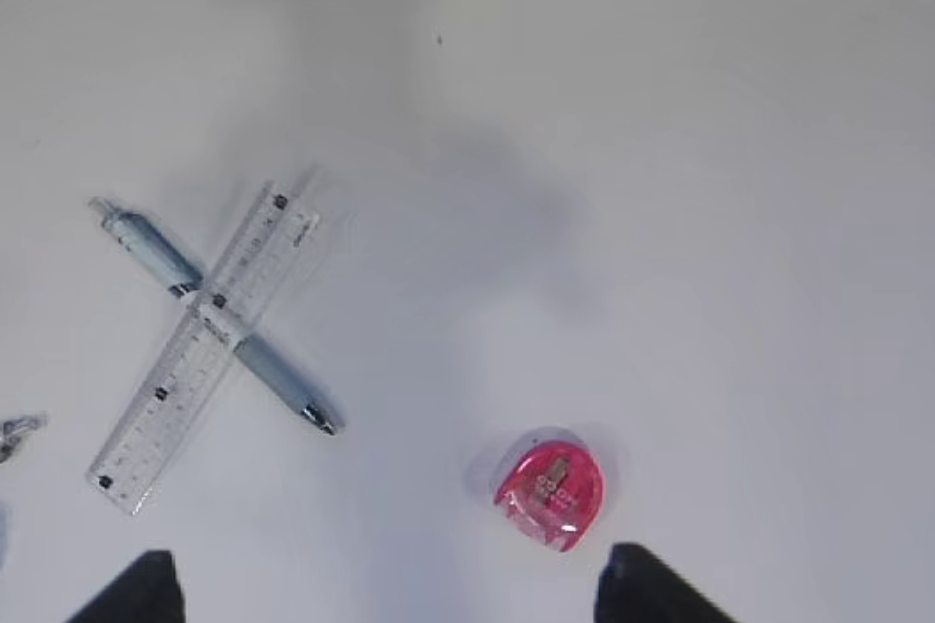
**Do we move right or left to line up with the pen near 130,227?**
Left.

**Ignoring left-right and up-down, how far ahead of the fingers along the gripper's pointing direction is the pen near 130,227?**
0.282 m.

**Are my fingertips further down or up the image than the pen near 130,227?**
Down.

